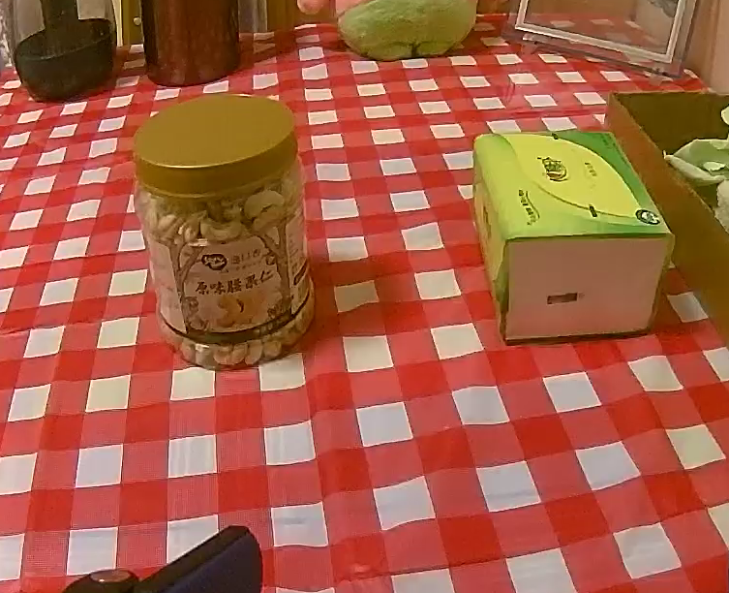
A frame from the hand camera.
| measured depth of the point at (463, 588) | 12.0 in. |
| measured depth of the point at (709, 199) | 18.7 in. |
| measured depth of the green tissue box at (568, 229) | 14.8 in. |
